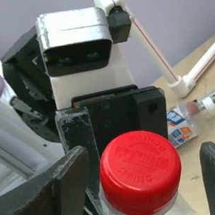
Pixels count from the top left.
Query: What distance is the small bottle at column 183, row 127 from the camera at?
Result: About 0.640 meters from the camera.
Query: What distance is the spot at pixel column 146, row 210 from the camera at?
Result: About 0.132 meters from the camera.
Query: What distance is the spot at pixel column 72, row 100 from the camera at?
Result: About 0.207 meters from the camera.
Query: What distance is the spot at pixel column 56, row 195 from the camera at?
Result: About 0.103 meters from the camera.
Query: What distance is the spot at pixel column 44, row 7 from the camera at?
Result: About 0.681 meters from the camera.
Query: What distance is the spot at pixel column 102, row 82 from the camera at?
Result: About 0.209 meters from the camera.
